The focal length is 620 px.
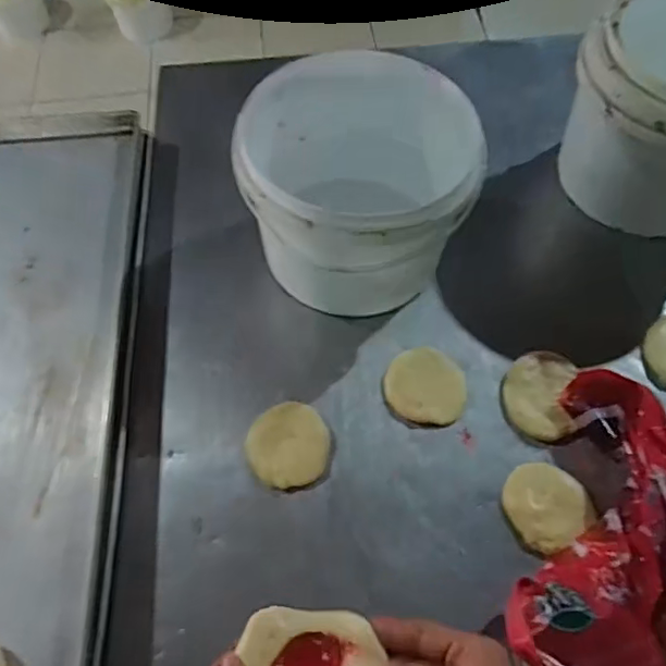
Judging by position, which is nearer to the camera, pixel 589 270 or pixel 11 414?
pixel 11 414

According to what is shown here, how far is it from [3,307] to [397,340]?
413 millimetres

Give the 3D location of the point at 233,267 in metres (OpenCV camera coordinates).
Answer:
(-0.110, -0.073, 0.688)

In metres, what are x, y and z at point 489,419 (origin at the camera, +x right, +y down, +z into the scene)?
(0.150, 0.083, 0.599)

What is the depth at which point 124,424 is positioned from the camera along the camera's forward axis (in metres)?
0.595

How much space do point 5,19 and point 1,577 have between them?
7.717 feet

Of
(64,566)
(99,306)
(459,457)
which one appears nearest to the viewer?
(64,566)

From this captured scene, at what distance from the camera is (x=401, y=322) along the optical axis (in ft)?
2.164

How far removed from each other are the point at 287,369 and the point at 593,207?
0.397m

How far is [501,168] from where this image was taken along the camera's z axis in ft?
2.469

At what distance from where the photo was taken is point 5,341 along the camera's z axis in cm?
63.0

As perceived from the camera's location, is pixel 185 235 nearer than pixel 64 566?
No

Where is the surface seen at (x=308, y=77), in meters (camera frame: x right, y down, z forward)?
(-0.024, -0.247, 0.603)

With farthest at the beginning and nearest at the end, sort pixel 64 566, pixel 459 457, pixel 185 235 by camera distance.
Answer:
pixel 185 235 → pixel 459 457 → pixel 64 566

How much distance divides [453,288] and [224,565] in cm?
40.7

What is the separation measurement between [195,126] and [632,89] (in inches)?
18.87

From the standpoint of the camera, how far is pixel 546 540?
530 mm

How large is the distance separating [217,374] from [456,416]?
0.237m

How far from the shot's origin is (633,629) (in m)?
0.447

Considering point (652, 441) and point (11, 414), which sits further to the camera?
point (11, 414)

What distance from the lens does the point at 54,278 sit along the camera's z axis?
0.668 meters

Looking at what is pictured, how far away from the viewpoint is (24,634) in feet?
1.607

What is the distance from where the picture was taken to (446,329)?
25.74 inches
